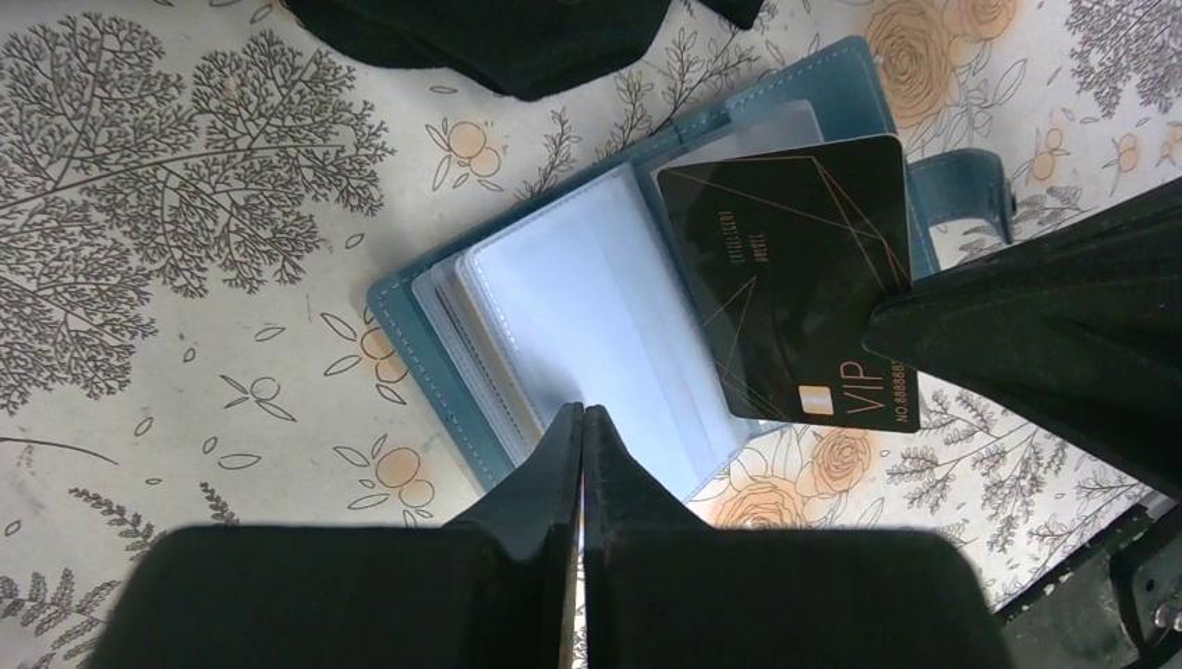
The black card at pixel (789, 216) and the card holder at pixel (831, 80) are 0.055 m apart.
